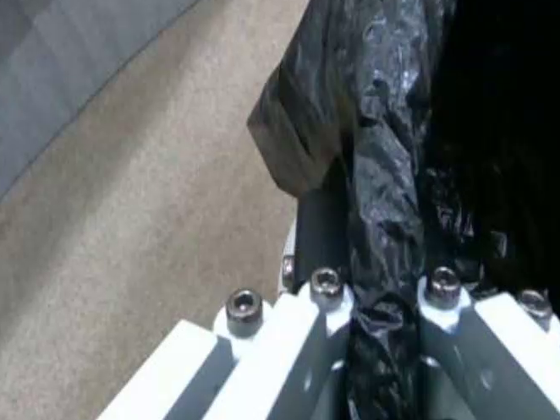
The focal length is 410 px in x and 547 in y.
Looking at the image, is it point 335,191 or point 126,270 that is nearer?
point 335,191

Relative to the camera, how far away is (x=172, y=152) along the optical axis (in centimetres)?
53.3

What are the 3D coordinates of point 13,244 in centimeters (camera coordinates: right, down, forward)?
(-30.0, 2.9, 49.7)

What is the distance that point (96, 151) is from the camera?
0.540 meters

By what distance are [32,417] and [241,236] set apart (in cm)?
24.0

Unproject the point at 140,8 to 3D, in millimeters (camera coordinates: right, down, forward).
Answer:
(-184, -202, 556)

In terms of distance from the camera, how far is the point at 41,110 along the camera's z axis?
513 millimetres

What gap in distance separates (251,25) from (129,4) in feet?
0.546

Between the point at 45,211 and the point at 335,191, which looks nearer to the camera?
the point at 335,191

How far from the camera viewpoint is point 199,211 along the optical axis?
0.500 meters

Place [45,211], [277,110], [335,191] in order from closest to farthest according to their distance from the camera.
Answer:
1. [335,191]
2. [277,110]
3. [45,211]

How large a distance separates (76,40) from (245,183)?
239 millimetres

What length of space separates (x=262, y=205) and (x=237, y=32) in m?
0.224

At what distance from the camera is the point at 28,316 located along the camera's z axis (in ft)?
1.526

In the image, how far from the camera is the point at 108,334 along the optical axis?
17.82 inches

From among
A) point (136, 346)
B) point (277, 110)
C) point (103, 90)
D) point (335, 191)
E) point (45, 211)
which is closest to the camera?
point (335, 191)

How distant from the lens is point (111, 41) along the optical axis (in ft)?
1.794

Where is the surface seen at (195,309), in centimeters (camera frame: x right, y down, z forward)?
(-8.8, 8.0, 45.6)

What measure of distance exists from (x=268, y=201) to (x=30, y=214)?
27.9 centimetres

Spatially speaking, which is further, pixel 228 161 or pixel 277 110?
pixel 228 161

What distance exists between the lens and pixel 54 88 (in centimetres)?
51.4

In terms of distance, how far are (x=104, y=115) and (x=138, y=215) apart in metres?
0.131

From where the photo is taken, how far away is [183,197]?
1.667 feet
